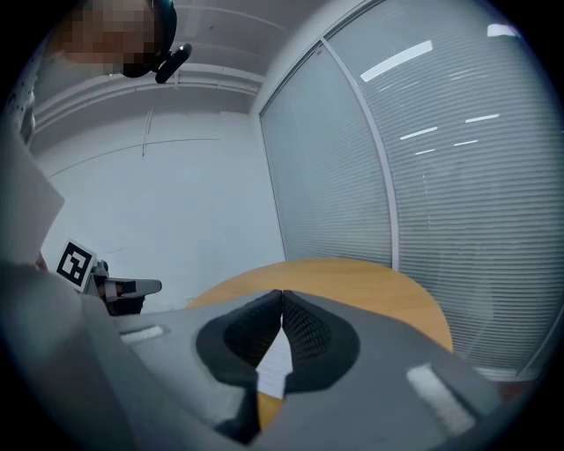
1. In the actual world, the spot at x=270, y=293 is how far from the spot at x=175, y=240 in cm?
149.9 centimeters
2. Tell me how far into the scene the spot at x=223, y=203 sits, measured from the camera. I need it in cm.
141.1 centimeters
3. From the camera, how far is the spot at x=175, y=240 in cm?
113.5 centimeters
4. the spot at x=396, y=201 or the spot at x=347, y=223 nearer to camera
the spot at x=396, y=201
